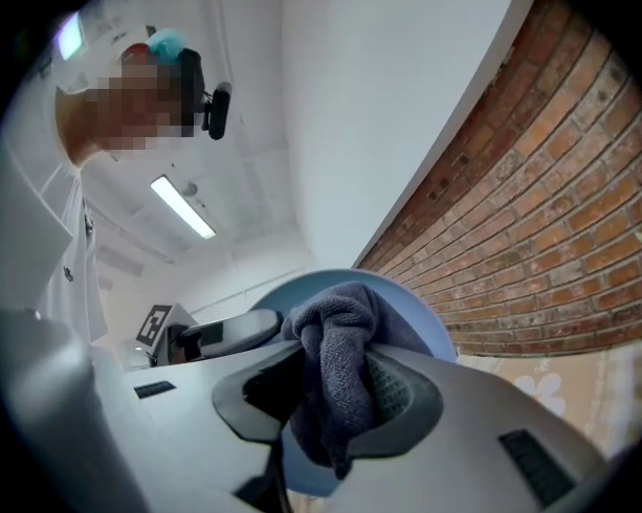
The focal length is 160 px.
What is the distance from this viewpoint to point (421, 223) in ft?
2.235

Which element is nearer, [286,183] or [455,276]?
[455,276]

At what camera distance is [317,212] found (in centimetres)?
177.9

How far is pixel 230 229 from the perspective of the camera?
3042 mm

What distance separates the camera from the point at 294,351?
0.279 ft

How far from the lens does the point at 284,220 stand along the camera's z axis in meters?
3.464

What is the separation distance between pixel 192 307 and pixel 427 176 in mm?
4263

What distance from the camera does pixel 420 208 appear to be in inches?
25.82

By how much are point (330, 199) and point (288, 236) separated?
94.39 inches

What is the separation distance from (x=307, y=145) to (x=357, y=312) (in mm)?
1591

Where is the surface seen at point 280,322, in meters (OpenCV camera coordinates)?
(-0.037, 0.059, 0.133)

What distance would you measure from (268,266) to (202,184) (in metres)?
1.949

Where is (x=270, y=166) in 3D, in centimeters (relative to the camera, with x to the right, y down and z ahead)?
(-75.4, -133.8, 214.7)

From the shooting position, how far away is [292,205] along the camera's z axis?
10.249 ft

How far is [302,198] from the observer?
223.8 centimetres

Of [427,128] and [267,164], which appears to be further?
[267,164]

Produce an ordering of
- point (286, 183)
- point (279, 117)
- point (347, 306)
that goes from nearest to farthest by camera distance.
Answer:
point (347, 306)
point (279, 117)
point (286, 183)

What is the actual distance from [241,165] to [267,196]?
0.772 metres

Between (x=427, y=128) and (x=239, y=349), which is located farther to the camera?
(x=427, y=128)

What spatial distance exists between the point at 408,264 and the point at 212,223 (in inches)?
126.33

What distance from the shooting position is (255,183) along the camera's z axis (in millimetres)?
2326

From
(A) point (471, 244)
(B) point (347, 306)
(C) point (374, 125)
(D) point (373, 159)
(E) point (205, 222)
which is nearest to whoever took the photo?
(B) point (347, 306)

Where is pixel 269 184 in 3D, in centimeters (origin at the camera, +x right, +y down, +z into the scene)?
(-85.3, -119.1, 245.3)
